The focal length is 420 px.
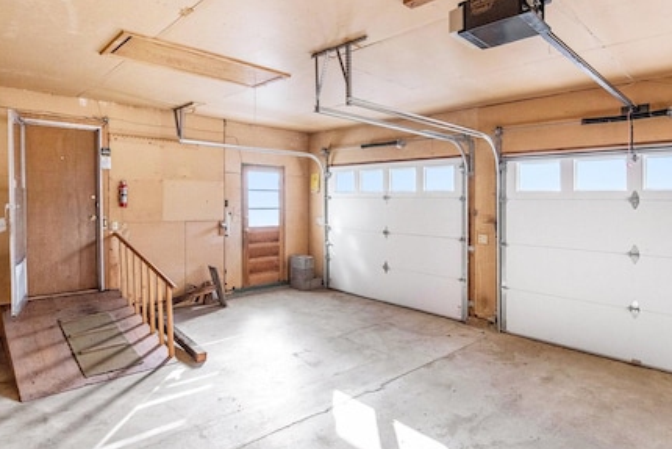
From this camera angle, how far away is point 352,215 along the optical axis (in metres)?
7.10

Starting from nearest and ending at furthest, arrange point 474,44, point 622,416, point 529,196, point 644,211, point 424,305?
point 474,44 → point 622,416 → point 644,211 → point 529,196 → point 424,305

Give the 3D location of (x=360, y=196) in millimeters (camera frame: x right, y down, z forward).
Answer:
(430, -489, 6942)

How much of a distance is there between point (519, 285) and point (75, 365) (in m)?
4.69

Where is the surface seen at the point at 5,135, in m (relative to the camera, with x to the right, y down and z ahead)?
(-3.73, -1.03, 4.90)

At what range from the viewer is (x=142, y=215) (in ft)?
19.7

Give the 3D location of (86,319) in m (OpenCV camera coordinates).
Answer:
(-2.70, 1.02, 4.80)

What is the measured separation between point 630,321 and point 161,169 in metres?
6.11

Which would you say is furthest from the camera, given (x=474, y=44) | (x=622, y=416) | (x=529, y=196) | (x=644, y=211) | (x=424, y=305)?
(x=424, y=305)

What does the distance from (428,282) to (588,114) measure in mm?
2977

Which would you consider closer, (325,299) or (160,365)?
(160,365)

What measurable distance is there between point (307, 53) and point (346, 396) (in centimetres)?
288

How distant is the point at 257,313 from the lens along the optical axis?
5.98 meters

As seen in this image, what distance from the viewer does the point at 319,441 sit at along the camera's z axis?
2.91 m

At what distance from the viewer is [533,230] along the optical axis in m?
4.79

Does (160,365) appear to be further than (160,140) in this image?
No

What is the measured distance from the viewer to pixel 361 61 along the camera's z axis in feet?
11.8

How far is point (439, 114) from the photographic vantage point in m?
5.68

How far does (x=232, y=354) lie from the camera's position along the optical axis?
4.48 meters

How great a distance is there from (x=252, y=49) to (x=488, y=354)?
3.78 m

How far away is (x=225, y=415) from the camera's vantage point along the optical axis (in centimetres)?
328

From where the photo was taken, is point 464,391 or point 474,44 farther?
point 464,391

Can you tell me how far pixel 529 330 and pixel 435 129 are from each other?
9.64ft
